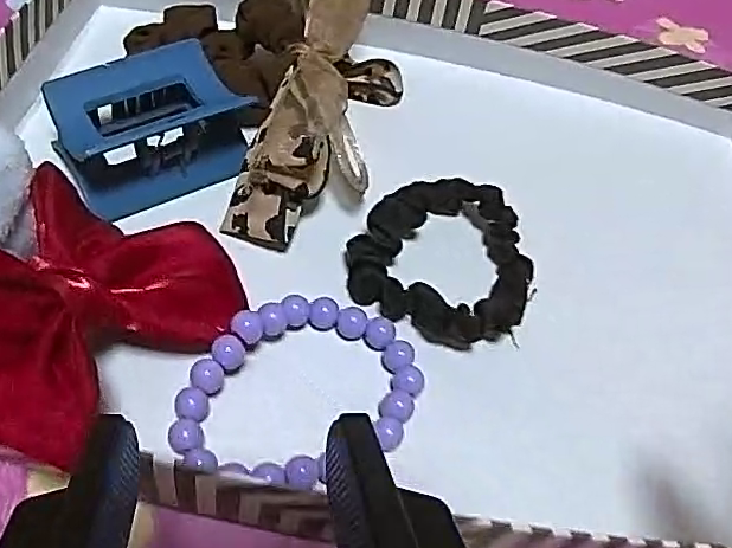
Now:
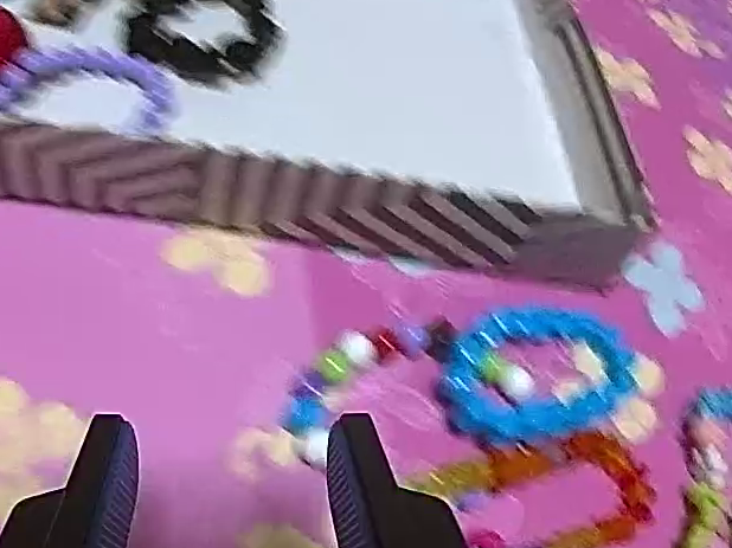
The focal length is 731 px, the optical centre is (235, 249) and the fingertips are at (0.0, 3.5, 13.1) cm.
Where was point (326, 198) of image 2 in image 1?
out of view
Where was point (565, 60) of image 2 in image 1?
out of view
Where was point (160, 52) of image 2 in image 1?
[395, 300]
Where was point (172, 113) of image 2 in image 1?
[414, 388]
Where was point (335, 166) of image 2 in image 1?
[635, 538]
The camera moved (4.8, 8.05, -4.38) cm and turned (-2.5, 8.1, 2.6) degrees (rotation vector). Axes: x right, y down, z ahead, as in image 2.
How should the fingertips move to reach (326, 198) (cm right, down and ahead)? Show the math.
Same point in image 1: out of view, so can't triangulate
Depth ≈ 20.9 cm
Right of the camera = (x - centre x) × depth / focal length = (326 - 235) × 20.9 / 731 = 2.6 cm
Down from the camera = (y - centre y) × depth / focal length = (198 - 249) × 20.9 / 731 = -1.5 cm
Offset = (right, down, depth) - fingertips = (2.6, -1.5, 20.9) - (0.0, 3.5, 13.1) = (2.6, -5.0, 7.8) cm
Is that point where the fingertips would close? no
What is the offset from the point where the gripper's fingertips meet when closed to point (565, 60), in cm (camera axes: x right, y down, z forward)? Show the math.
Same point in image 1: out of view, so can't triangulate
Depth ≈ 28.4 cm
Right of the camera ≈ 14.2 cm
Down from the camera ≈ -8.1 cm
Offset = (right, down, depth) - fingertips = (14.2, -8.1, 28.4) - (0.0, 3.5, 13.1) = (14.2, -11.6, 15.3) cm
Is that point where the fingertips would close? no
